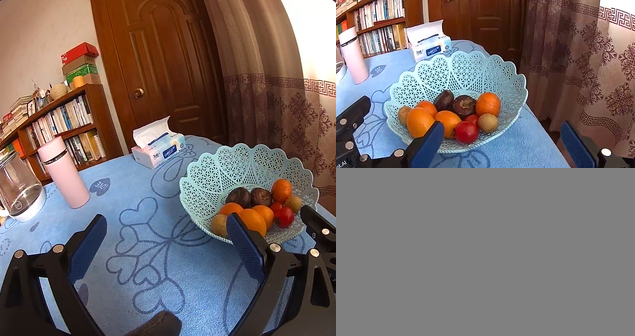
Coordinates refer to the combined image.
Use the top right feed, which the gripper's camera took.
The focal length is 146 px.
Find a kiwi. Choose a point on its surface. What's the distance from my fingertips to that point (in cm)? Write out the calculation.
Where the fingertips would meet: pixel (502, 121), depth ≈ 12.9 cm
Kiwi: pixel (488, 123), depth ≈ 16.7 cm
Forward = object depth − fingertip depth = 16.7 − 12.9 = 3.8 cm
Right of the fingertips ≈ -1.7 cm
Down from the fingertips ≈ 1.3 cm
Distance = √(forward² + right² + down²) = √(3.8² + (-1.7)² + 1.3²) = 4.4 cm
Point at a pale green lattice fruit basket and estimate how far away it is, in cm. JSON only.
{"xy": [465, 71], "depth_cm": 28.8}
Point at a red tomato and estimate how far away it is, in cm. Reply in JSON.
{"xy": [467, 132], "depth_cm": 15.4}
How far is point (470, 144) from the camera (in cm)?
15.8
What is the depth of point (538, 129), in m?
0.207
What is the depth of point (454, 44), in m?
0.478
